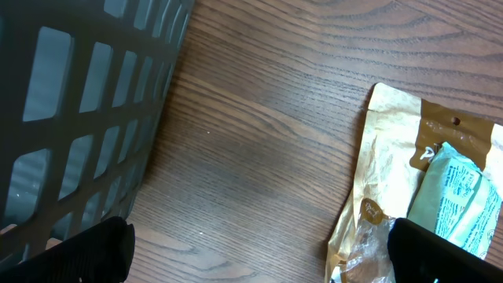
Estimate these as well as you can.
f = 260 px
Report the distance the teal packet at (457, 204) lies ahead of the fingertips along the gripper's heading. Around 8.2 centimeters forward.
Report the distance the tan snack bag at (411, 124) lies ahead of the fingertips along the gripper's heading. Around 12.9 centimeters forward.
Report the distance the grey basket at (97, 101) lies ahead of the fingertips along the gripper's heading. Around 4.4 centimeters forward.
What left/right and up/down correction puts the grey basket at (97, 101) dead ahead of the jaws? That's 7.2 centimeters left and 3.7 centimeters up.
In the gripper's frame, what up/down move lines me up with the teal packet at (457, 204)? It's 5.6 centimeters down.
